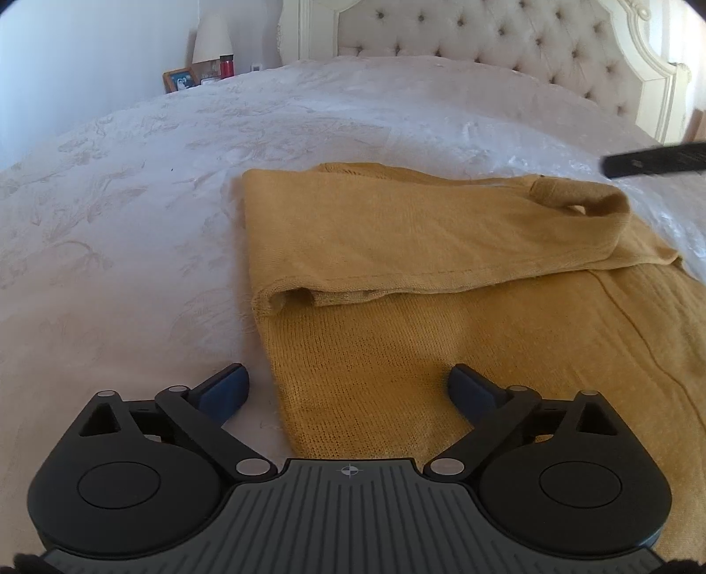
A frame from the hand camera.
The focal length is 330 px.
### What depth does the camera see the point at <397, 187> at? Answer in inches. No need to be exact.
Approximately 9 in.

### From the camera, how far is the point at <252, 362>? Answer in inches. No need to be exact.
Roughly 5 in.

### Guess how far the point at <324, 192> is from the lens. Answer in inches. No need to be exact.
8 in.

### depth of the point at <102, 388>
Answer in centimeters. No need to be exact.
I'd say 10 cm.

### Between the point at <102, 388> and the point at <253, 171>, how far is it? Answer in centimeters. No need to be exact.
~19 cm

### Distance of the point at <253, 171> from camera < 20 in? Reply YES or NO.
YES.

